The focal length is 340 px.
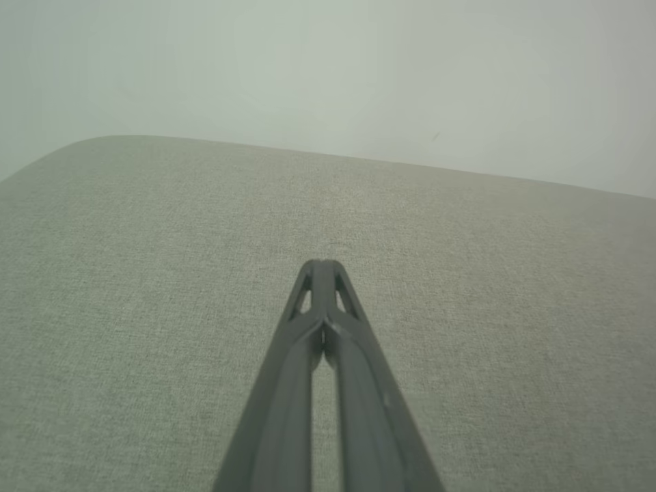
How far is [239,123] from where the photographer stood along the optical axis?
0.628 m

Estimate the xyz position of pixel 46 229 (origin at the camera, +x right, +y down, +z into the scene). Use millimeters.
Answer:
(-231, -14, 253)

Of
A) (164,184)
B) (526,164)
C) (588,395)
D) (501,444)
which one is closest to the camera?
(501,444)

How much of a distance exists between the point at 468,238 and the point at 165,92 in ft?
1.905

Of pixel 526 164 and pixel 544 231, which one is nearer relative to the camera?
pixel 544 231

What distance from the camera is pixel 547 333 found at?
232 millimetres

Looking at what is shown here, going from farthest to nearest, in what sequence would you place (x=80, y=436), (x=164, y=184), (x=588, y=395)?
1. (x=164, y=184)
2. (x=588, y=395)
3. (x=80, y=436)

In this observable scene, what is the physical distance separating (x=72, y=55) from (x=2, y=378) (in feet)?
2.056

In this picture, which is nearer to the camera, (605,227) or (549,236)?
(549,236)

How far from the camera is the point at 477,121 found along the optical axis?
642 millimetres

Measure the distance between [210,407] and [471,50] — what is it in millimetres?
662

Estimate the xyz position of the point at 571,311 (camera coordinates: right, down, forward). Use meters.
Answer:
(0.185, 0.049, 0.251)

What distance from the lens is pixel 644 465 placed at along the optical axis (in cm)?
17.5

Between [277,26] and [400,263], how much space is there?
0.494 m

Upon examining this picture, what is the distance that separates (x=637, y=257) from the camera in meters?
0.321

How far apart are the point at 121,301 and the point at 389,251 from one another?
0.202 m

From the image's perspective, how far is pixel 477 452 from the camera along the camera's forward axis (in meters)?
0.168

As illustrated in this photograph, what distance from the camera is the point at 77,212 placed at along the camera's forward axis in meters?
0.274

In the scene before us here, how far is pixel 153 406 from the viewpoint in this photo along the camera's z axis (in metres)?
0.161

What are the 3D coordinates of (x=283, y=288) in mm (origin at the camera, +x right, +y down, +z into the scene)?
(-31, 30, 230)

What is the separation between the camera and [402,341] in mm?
210

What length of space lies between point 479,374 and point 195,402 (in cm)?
16.7

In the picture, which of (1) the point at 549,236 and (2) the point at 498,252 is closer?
(2) the point at 498,252
